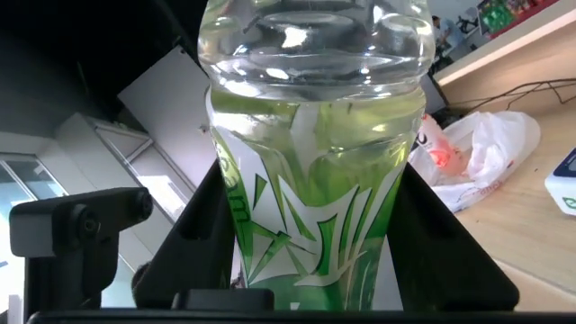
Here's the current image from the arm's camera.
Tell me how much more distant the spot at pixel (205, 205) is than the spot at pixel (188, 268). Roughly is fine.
23 mm
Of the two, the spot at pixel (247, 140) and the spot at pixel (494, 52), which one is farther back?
the spot at pixel (494, 52)
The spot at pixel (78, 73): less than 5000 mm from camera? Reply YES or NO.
YES
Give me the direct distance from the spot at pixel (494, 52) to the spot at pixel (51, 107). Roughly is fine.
3460 mm
